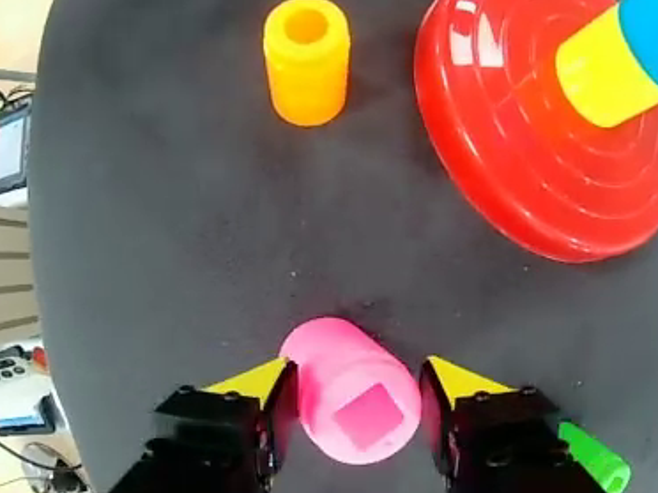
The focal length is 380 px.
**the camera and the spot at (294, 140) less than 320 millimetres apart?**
Yes

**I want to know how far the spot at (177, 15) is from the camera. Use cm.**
Around 15.5 centimetres.

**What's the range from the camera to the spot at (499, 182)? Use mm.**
Approximately 135 millimetres.

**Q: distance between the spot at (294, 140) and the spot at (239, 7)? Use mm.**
I'd say 79 millimetres.

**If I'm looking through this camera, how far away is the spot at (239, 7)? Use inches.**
6.1 inches.

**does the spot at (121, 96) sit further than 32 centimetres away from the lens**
No

